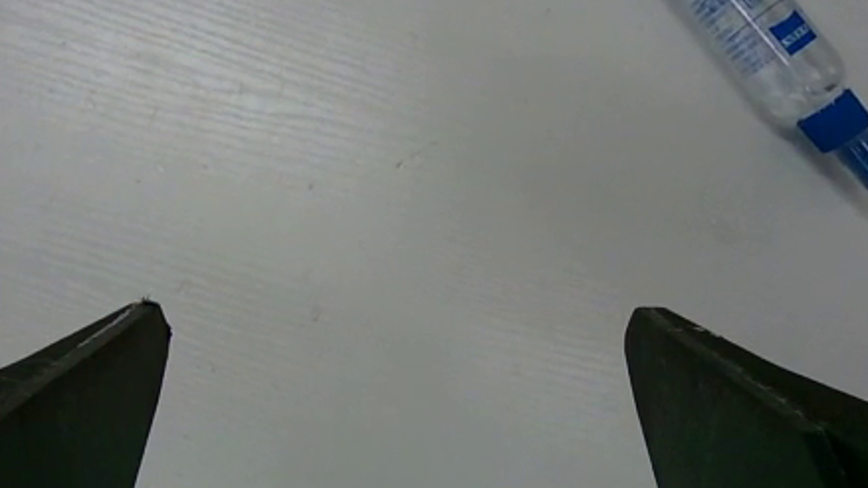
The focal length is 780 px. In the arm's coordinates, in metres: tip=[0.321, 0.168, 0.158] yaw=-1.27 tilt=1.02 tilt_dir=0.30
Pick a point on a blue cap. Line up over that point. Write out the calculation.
Blue cap: pixel (841, 127)
Where the gripper would land: (395, 334)
Offset right in the picture ~ 0.169 m
Offset up in the picture ~ 0.075 m
Picture right, in the arm's axes = (cos(yaw), sin(yaw)) = (cos(-1.27), sin(-1.27)) = (0.296, -0.955)
Picture up, in the arm's axes = (-sin(yaw), cos(yaw)) = (0.955, 0.296)
Move = offset right * picture right + offset up * picture up = 0.169 * (0.296, -0.955) + 0.075 * (0.955, 0.296) = (0.122, -0.139) m
Goal = tip + move = (0.321, 0.168) + (0.122, -0.139) = (0.443, 0.029) m
Distance to move = sqrt(0.122**2 + (-0.139)**2) = 0.185 m
Lined up already (within 0.02 m)? 0.185 >= 0.02, so no
